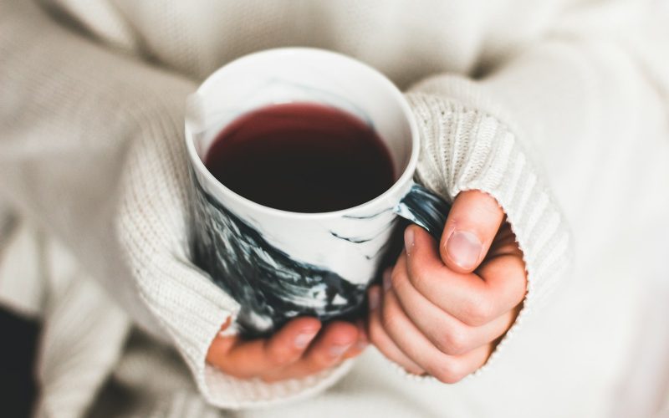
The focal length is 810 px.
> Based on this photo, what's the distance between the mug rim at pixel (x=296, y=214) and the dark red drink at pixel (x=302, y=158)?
0.058 meters
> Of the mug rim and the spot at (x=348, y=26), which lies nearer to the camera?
the mug rim
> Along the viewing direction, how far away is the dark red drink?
0.324 meters
